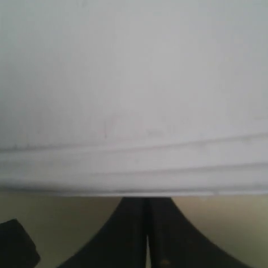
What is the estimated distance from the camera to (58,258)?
0.190 metres

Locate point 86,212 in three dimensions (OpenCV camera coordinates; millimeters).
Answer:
(-31, 50, 183)

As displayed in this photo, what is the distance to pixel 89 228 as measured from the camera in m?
0.181

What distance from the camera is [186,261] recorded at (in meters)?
0.063

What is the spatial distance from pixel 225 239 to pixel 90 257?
3.67 inches

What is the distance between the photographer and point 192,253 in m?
0.067

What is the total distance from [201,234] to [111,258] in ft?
0.085

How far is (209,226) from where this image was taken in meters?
0.144

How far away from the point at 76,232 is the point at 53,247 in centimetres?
2.2

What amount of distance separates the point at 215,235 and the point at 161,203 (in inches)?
2.44

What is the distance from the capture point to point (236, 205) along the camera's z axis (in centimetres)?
13.8

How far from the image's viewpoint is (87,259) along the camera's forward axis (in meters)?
0.066

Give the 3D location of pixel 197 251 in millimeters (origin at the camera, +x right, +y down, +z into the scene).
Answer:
(15, 28, 68)

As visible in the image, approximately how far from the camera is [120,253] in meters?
0.068

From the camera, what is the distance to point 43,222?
19.9cm

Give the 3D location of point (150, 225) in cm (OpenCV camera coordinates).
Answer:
(0.6, 3.1, 9.6)

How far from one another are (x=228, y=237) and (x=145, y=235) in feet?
0.189
